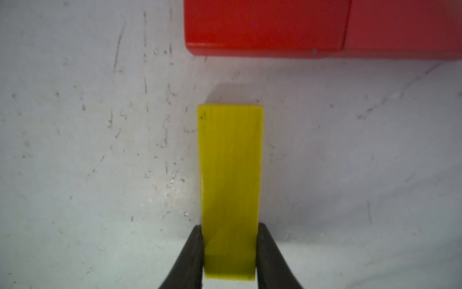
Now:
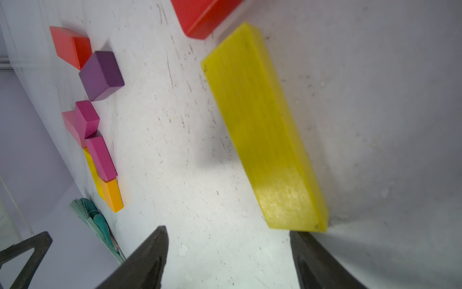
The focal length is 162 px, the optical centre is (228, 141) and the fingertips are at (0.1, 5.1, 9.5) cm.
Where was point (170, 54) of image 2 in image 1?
[131, 30]
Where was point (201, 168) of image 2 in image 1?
[117, 185]
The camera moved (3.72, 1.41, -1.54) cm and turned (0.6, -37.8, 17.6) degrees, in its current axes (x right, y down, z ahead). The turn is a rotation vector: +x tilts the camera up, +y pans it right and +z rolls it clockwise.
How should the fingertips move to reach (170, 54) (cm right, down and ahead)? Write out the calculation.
Same point in image 1: (131, 30)
Lens distortion: small
Without the rotation = (131, 30) rotated by (-0.6, 37.8, -17.6) degrees = (224, 65)
Shift in x = 224 - 170 = 54 px
Pixels from centre = 224 - 228 = -4 px
Depth = (focal length · move right - pixels from centre · move ahead) / shift = (162 · 3.72 - (-4) · (-1.54)) / 54 = (602.64 - 6.16) / 54 = 596.48 / 54 = 11.0 cm
Right of the camera ≈ -4.0 cm
Down from the camera ≈ -5.5 cm
Offset = (right, down, depth) - fingertips = (-4.0, -5.5, 11.0) - (0.1, 5.1, 9.5) = (-4.1, -10.6, 1.5) cm
Between the fingers? no
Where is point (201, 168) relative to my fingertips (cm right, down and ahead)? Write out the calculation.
Same point in image 1: (117, 185)
Lens distortion: small
Without the rotation = (117, 185) rotated by (-0.6, 37.8, -17.6) degrees = (251, 192)
Shift in x = 251 - 201 = 50 px
Pixels from centre = 251 - 228 = 23 px
Depth = (focal length · move right - pixels from centre · move ahead) / shift = (162 · 3.72 - 23 · (-1.54)) / 50 = (602.64 - (-35.42)) / 50 = 638.06 / 50 = 12.8 cm
Right of the camera = (x - centre x) · depth / focal length = (201 - 228) · 12.8 / 162 = -2.1 cm
Down from the camera = (y - centre y) · depth / focal length = (168 - 141) · 12.8 / 162 = 2.1 cm
Offset = (right, down, depth) - fingertips = (-2.1, 2.1, 12.8) - (0.1, 5.1, 9.5) = (-2.2, -3.0, 3.3) cm
Between the fingers? no
